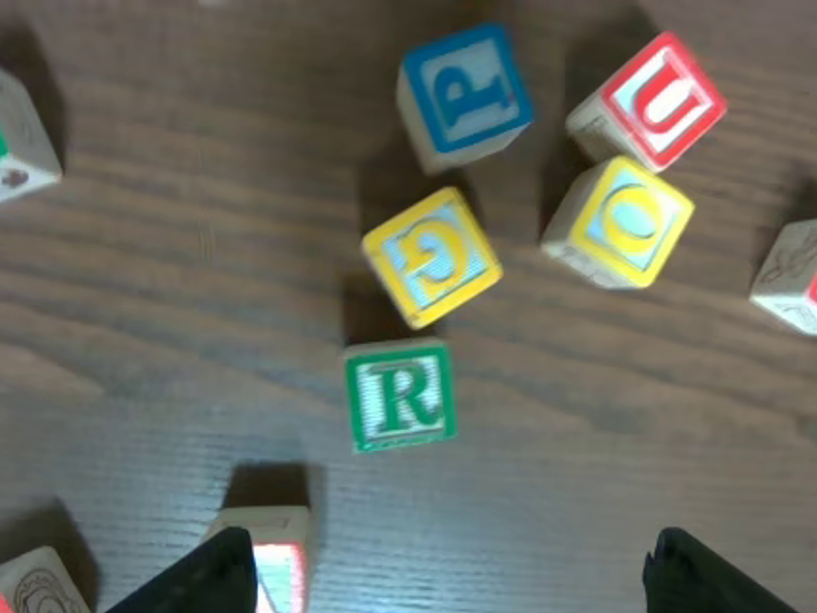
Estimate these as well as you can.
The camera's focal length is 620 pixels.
Question: Is the gripper going to be short of the green-lettered wooden cube @ column 398, row 373 even after moving 10 centimeters in the direction it points?
Answer: no

Question: Say how far the tool tip is from the yellow cube @ column 428, row 249. Roughly is fine. Answer in a sentence.
Answer: The straight-line distance between the gripper tips and the yellow cube @ column 428, row 249 is 10 centimeters.

Question: If you want to line up with the green-lettered wooden cube @ column 398, row 373, is it a left or a right move? Answer in a sentence.
Answer: To center on the green-lettered wooden cube @ column 398, row 373, the arm must translate left.

